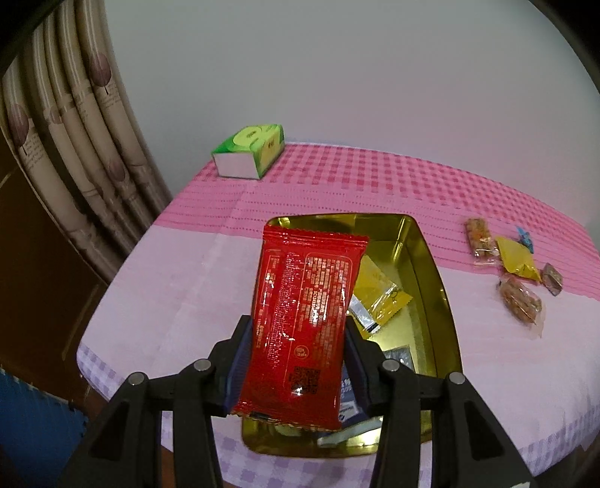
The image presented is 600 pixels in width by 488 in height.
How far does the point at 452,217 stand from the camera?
30.7 cm

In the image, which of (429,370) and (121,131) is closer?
(429,370)

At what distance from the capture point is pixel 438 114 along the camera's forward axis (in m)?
0.33

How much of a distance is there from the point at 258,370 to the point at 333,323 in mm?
46

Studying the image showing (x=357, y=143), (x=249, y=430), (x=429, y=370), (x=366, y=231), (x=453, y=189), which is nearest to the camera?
(x=249, y=430)

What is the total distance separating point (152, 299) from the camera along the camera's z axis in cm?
26.1

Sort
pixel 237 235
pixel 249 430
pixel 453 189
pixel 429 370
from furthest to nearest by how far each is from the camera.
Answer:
pixel 453 189
pixel 237 235
pixel 429 370
pixel 249 430

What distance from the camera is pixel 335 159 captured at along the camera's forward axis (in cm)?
42.8

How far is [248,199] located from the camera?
0.37 m

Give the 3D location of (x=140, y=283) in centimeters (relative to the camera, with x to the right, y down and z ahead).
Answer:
(-22.6, 3.8, 27.8)

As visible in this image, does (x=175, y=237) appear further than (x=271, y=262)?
Yes

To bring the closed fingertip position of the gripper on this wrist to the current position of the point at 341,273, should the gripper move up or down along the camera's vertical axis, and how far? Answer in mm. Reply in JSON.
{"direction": "up", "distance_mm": 26}

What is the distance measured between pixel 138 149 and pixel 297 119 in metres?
0.56

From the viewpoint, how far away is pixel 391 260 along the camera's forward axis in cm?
26.6

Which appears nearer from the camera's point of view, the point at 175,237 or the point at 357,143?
the point at 175,237

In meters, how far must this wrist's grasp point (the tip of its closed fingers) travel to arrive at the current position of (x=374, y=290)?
0.12

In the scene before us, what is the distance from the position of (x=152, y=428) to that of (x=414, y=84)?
0.54 metres

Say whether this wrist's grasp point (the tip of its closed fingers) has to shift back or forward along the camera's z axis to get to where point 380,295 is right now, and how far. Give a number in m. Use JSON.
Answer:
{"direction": "forward", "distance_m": 0.086}

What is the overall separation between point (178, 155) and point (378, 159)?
596 millimetres

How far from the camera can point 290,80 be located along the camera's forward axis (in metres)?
0.37

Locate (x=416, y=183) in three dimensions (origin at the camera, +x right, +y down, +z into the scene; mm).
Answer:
(220, -136, 364)

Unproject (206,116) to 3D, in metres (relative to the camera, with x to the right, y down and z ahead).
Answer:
(-0.233, -0.368, 0.488)

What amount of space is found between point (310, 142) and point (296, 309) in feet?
1.54

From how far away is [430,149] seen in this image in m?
0.40

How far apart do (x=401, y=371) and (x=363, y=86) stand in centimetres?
47.7

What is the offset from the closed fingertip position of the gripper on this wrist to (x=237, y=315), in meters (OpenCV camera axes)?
(-0.064, 0.028, 0.111)

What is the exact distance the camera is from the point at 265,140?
1.258 feet
